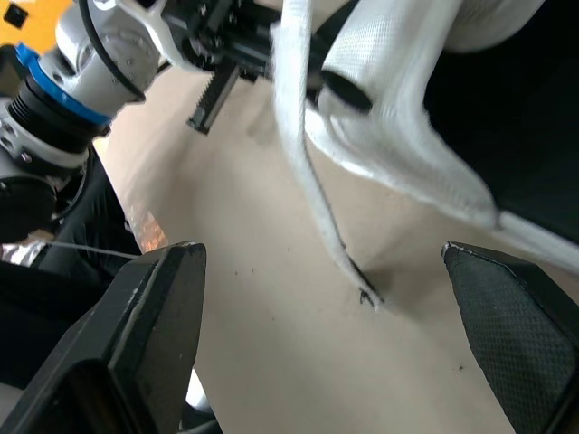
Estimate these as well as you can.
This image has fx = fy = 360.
<question>What's the depth of pixel (555, 331) in this frame? Measure in centimeters. Return JSON.</question>
<answer>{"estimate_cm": 5.9}</answer>
<question>Give me the range from the camera to pixel (403, 383). Measure in centimeters. Return JSON.</question>
<answer>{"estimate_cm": 12.1}</answer>
<question>What depth would a depth sensor at the camera report for pixel (266, 127)? Measure in centimeters. Return JSON.</question>
<answer>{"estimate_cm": 23.7}</answer>
